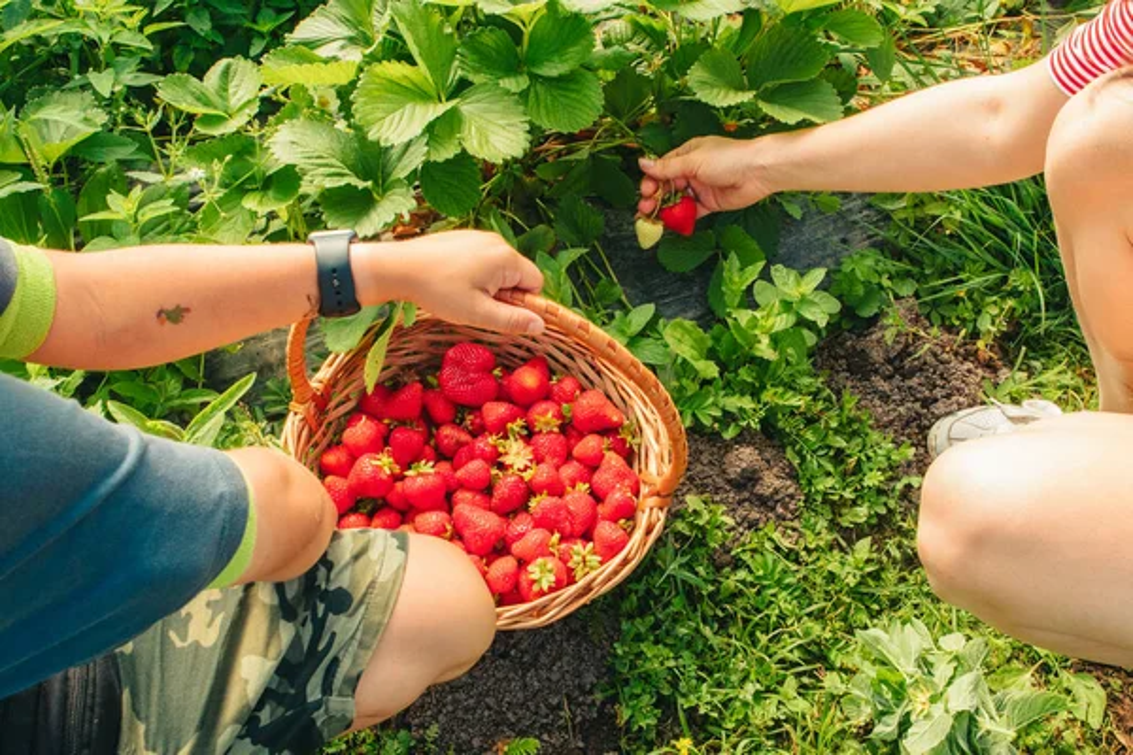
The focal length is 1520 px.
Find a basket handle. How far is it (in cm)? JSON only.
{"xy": [559, 323], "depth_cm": 104.1}
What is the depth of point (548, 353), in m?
1.245
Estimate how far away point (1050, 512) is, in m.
0.979
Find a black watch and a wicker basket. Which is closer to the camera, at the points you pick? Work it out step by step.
Black watch: pixel (335, 272), depth ≈ 101.8 cm
Wicker basket: pixel (510, 350), depth ≈ 125.0 cm
Depths: 101.8 < 125.0
Answer: black watch
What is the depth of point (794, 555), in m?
1.261
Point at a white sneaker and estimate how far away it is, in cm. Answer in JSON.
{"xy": [986, 421], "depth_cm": 127.6}
